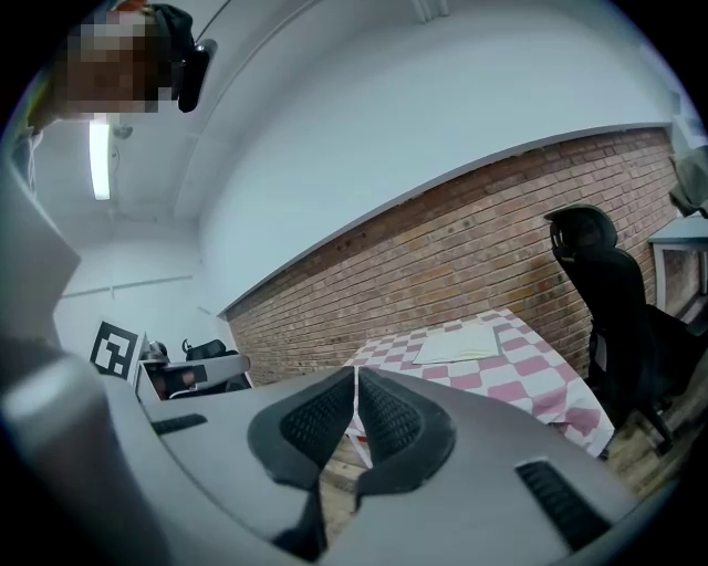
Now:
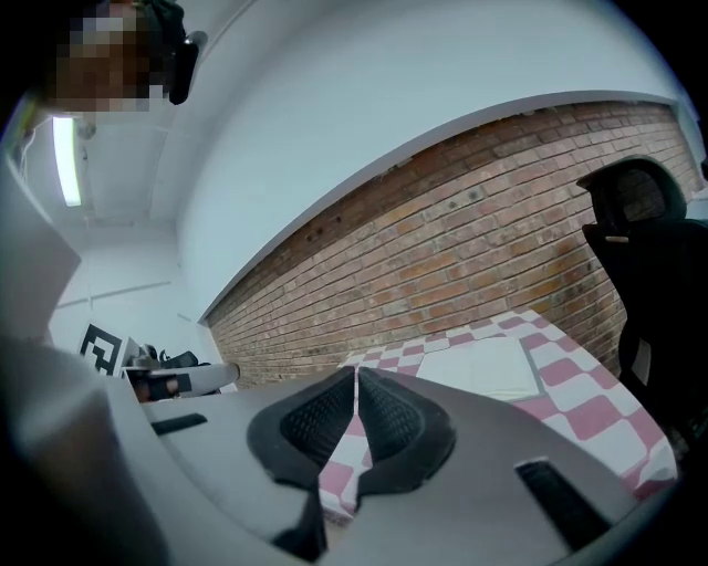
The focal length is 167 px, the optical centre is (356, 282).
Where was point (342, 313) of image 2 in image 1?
[363, 308]
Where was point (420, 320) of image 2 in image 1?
[424, 314]
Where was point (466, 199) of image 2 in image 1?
[461, 226]
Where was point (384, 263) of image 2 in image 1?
[398, 271]
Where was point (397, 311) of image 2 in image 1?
[407, 307]
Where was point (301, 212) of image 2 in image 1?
[337, 229]
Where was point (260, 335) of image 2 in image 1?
[285, 327]
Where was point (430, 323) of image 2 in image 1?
[432, 317]
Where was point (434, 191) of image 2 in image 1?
[437, 219]
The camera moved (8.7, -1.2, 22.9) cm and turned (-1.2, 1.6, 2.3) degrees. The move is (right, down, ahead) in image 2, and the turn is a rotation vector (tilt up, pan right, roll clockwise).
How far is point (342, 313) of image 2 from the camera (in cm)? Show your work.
Same point in image 1: (363, 308)
Lens distortion: small
With the camera's turn undone = (363, 308) rotated by (1.2, -1.6, -2.3) degrees = (359, 304)
Parallax in x = 359 − 342 = 17 px
Pixels from centre = 359 − 356 = 3 px
Depth = (focal length × move right − pixels from centre × move ahead) / parallax = (167 × 8.7 − 3 × 22.9) / 17 = (1452.9 − 68.7) / 17 = 1384.2 / 17 = 81.4 cm
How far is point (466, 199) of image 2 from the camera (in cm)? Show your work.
Same point in image 1: (461, 226)
Lens distortion: too large to triangulate
Estimated depth ≈ 50.4 cm
